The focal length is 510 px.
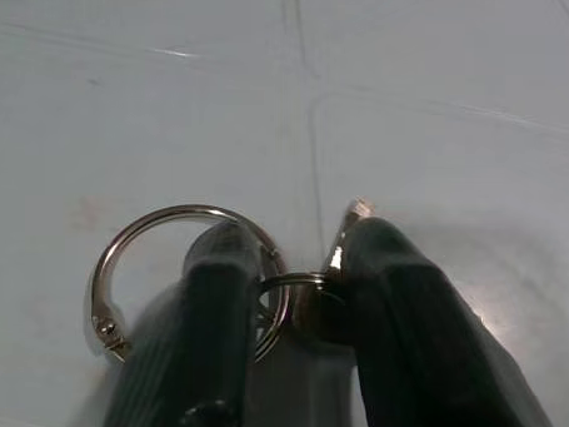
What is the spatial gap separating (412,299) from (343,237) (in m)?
0.05

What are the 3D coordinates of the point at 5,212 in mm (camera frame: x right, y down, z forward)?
(-64, 0, 115)

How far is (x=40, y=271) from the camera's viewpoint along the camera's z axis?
10.8cm

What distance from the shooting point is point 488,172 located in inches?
5.72

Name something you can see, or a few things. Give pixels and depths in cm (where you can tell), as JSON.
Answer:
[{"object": "keys", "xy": [303, 289], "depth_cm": 11.5}, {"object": "larger silver split ring", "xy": [179, 279]}]

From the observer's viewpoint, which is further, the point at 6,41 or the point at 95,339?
the point at 6,41

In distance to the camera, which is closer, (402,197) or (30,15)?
(402,197)

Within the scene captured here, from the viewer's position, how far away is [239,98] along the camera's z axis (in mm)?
149

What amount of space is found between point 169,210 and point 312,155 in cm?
4.1

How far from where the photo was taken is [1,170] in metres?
0.12

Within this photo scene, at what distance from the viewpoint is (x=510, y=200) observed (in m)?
0.14

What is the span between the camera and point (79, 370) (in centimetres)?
9.7

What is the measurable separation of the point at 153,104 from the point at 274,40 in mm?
50

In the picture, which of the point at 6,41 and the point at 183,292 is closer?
the point at 183,292

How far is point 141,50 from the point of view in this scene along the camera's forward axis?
0.509ft

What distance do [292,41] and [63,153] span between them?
0.271ft

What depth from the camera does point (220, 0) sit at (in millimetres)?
177

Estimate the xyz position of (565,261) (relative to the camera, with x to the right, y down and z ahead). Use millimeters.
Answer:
(70, 12, 130)
